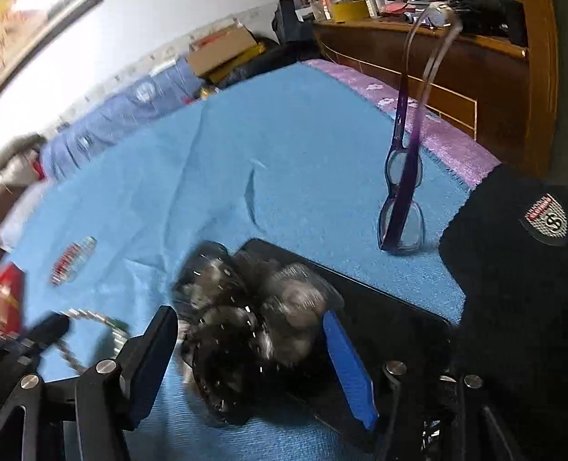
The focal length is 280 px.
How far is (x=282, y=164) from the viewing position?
0.998 feet

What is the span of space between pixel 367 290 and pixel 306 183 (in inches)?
5.38

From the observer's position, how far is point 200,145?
41.9 cm

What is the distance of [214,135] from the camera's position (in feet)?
1.411

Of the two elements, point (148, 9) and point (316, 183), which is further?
point (148, 9)

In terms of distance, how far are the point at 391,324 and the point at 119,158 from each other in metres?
0.636

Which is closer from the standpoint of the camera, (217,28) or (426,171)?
(426,171)

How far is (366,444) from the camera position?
103mm

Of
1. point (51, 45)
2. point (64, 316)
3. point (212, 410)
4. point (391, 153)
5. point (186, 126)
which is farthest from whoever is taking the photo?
point (51, 45)

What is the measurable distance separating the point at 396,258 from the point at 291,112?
0.303m

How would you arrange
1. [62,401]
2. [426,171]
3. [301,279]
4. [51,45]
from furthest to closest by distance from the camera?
[51,45]
[426,171]
[301,279]
[62,401]

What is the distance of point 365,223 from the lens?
213mm

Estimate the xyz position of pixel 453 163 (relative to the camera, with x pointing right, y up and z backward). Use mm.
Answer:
(159, 62, -222)

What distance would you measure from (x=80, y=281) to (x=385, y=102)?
17.68 inches

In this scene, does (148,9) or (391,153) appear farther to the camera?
(148,9)

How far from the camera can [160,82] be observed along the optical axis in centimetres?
140.2

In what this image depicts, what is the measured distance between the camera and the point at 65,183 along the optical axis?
2.052ft

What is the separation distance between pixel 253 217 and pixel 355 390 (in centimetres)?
19.7

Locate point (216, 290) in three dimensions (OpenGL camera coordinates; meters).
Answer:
(-0.033, -0.030, -0.133)

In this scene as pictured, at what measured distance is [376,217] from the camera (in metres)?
0.214

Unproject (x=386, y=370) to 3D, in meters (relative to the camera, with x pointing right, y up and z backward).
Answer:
(0.032, -0.041, -0.073)

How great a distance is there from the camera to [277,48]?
3.795ft

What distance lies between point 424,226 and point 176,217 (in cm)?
24.8
